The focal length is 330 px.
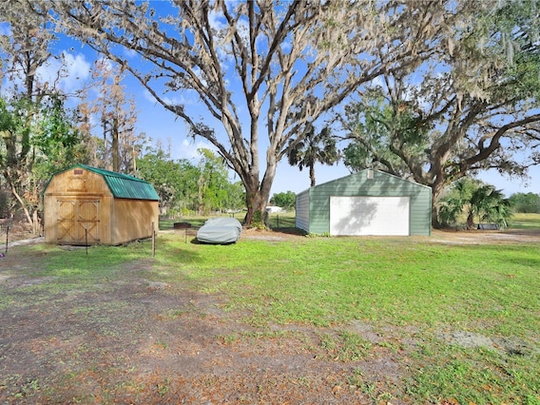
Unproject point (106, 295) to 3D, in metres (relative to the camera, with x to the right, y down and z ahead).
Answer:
(-2.82, 1.60, 5.58)

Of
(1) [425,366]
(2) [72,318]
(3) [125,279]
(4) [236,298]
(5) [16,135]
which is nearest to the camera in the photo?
(1) [425,366]

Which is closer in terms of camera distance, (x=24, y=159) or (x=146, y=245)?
(x=146, y=245)

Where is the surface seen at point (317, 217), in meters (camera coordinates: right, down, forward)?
(2.55, 0.81, 18.01)

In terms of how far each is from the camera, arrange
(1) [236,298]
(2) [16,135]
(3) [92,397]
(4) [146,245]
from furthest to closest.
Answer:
(2) [16,135] → (4) [146,245] → (1) [236,298] → (3) [92,397]

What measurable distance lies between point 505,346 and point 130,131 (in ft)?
107

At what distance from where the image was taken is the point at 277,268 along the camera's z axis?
830cm

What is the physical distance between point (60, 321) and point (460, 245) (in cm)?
1390

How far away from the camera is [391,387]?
2912mm

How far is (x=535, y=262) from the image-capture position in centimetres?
938

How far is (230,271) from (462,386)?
5665mm

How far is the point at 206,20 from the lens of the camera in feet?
44.1

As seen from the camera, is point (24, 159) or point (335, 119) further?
point (335, 119)

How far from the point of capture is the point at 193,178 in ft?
142

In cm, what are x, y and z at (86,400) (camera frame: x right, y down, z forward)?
(-148, 159, 259)

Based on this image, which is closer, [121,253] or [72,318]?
[72,318]

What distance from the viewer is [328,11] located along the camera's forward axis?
12886 mm

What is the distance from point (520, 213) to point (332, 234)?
4655cm

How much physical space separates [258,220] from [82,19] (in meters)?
12.4

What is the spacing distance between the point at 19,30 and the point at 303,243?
17066mm

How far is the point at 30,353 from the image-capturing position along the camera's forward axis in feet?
11.0

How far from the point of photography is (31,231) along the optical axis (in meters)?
15.9

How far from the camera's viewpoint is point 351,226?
18.1m
